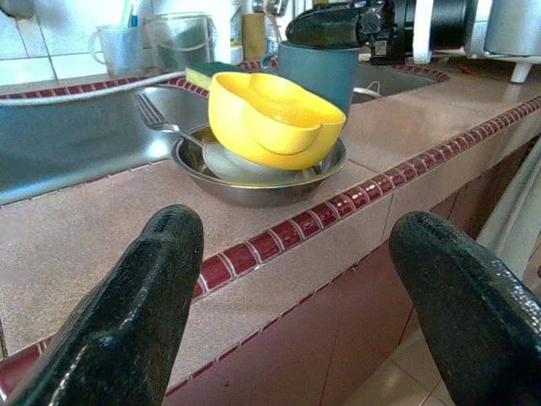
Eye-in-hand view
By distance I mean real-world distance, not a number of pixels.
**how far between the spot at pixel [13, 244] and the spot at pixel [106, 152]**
around 42.1cm

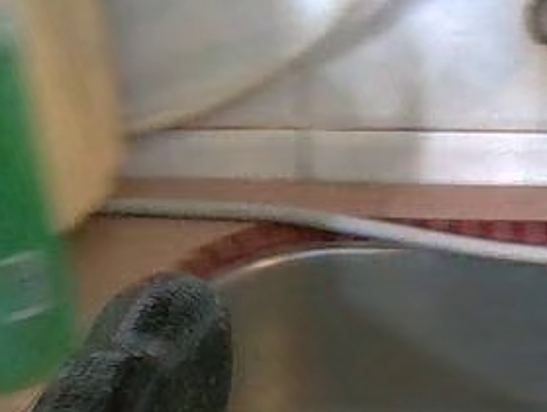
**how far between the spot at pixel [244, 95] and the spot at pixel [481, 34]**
around 16.0cm

